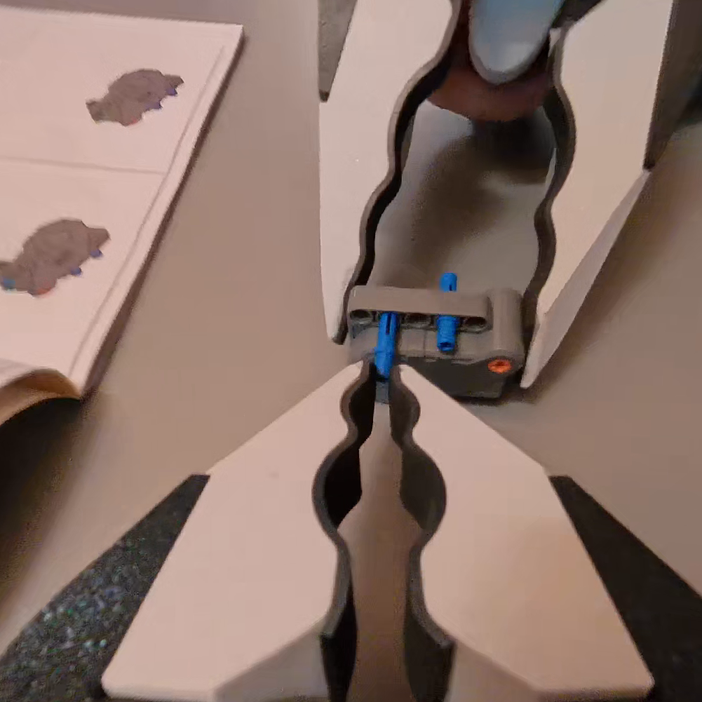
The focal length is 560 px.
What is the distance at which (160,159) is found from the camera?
24.9 centimetres

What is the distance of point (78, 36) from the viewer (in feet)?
0.98

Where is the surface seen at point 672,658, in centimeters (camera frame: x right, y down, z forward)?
(3.9, 3.7, 6.1)

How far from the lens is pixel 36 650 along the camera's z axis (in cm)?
6.6

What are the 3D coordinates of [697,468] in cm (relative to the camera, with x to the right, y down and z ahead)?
(10.9, 3.8, 16.7)

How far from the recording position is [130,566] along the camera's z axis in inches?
3.05

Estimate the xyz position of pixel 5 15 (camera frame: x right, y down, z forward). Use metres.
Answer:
(-0.164, -0.156, 0.308)

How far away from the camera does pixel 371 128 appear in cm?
16.1

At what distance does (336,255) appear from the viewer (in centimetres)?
16.6

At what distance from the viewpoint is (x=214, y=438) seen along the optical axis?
181 mm

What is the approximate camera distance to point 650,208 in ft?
0.74

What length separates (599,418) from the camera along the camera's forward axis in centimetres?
17.8
